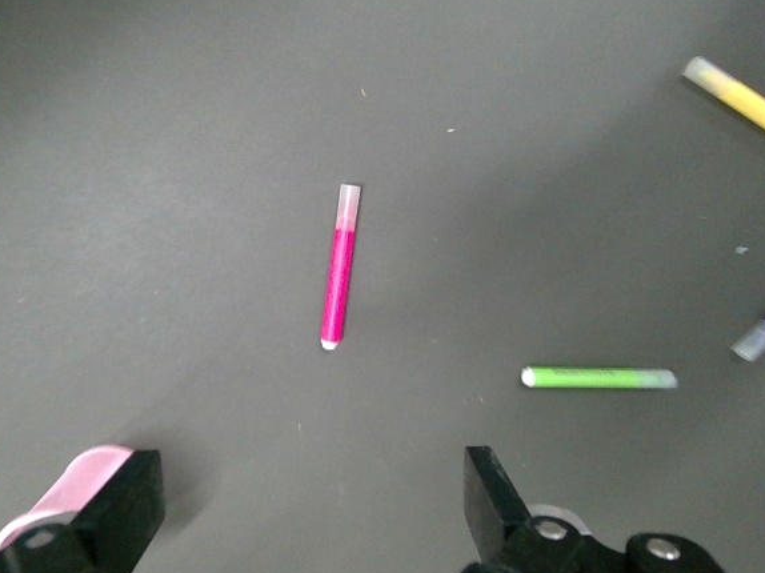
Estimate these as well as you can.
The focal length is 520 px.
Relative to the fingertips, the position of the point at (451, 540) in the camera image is lower.
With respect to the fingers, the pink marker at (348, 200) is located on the right.
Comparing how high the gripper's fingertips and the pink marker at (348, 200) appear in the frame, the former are lower.
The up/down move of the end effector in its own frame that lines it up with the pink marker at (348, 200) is 10.9 centimetres up.
